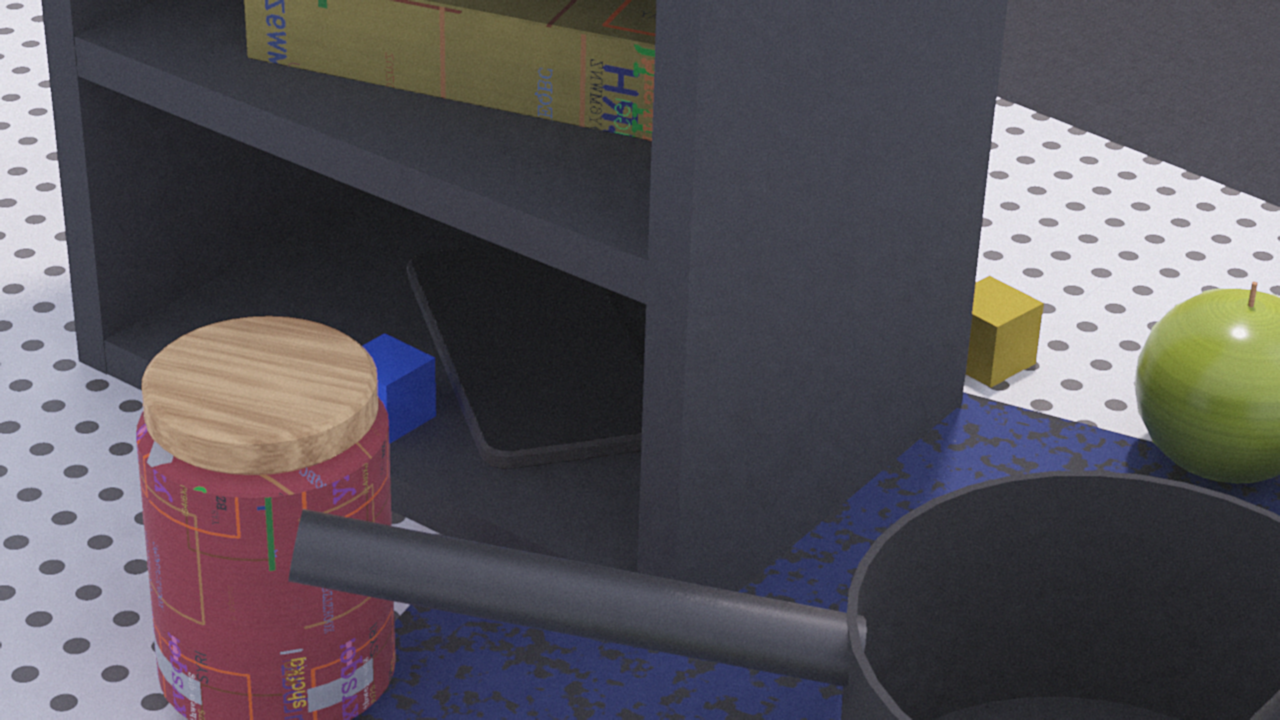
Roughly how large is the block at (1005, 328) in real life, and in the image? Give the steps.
Real size ≈ 4.1 cm
Endpoints: (999, 382), (1010, 285)
Size in pixels = √((1010 - 999)² + (382 - 285)²) = 98 px
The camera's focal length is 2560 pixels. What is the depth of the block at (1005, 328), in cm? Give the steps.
Depth = focal length · real size / size in pixels = 2560 · 4.1 / 98 = 107.1 cm
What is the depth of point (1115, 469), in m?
1.011
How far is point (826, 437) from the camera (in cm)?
95.3
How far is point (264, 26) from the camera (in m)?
0.946
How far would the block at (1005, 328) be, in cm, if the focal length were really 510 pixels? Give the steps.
Depth = focal length · real size / size in pixels = 510 · 4.1 / 98 = 21.3 cm
